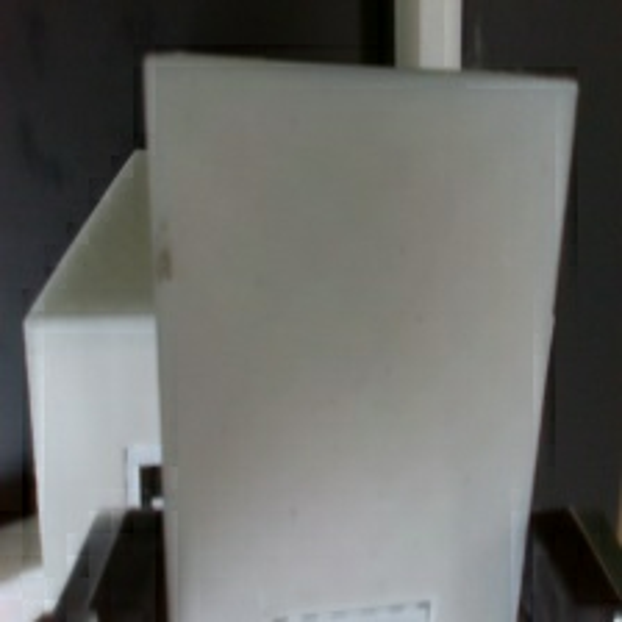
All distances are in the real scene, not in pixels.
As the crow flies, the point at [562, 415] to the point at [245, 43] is 9.6 inches.
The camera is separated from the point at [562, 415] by 11.6 inches.
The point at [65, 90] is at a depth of 7.9 inches.
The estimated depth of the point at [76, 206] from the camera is 8.3 inches.
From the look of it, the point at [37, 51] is 7.7 inches from the camera.
